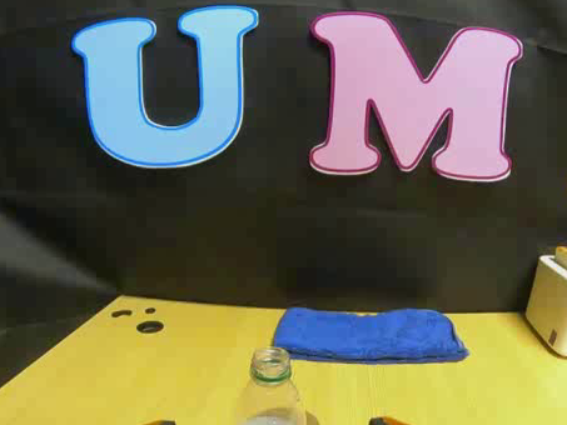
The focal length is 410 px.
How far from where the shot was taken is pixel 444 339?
0.642 meters

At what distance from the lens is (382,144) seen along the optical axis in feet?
2.143

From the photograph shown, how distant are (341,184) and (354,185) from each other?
0.024 m

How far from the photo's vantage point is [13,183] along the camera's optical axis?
0.709 meters

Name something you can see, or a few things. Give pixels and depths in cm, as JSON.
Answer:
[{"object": "blue towel", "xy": [371, 335], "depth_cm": 66.7}, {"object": "wooden table", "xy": [540, 400], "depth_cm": 46.5}]

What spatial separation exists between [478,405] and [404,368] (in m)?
0.150

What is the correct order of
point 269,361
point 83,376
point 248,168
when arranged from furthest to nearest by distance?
point 248,168 → point 83,376 → point 269,361

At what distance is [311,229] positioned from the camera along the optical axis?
0.712 m

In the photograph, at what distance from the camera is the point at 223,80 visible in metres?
0.632

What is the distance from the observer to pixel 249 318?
2.497 feet

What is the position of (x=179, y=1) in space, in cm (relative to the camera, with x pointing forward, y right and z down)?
(59.1, -17.6, -42.0)

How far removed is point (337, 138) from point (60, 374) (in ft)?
2.082

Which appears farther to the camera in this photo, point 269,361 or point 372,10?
point 372,10

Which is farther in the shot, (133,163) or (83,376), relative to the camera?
(133,163)

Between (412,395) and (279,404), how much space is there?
1.139 feet

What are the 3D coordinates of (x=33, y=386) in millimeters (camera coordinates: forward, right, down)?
(472, -387, 296)

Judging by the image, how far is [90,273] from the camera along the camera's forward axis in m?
0.774

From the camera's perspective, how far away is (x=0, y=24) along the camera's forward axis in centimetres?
60.2
